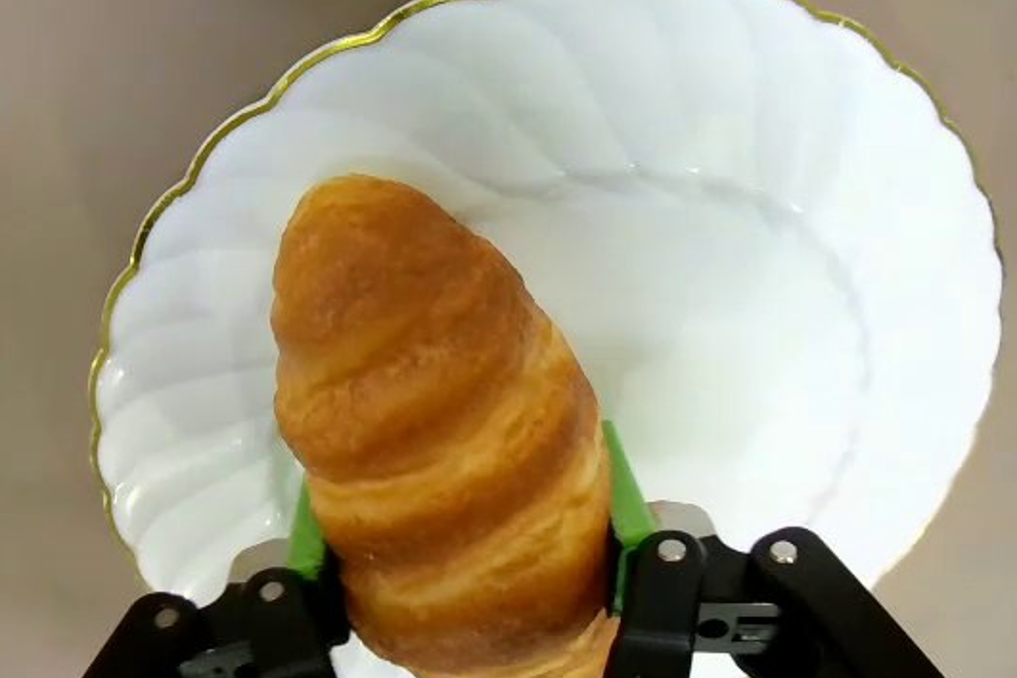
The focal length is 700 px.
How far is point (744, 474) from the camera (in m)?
0.15
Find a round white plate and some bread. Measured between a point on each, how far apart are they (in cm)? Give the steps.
Round white plate: pixel (717, 192), depth: about 11.7 cm
Bread: pixel (439, 429), depth: about 10.1 cm
Gap across the image: about 6.4 cm
Depth gap = 11.7 - 10.1 = 1.6 cm
Straight-line distance = sqrt(gap across the image^2 + depth gap^2) = sqrt(6.4^2 + 1.6^2) = 6.6 cm
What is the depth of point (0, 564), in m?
0.18
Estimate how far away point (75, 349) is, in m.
0.14
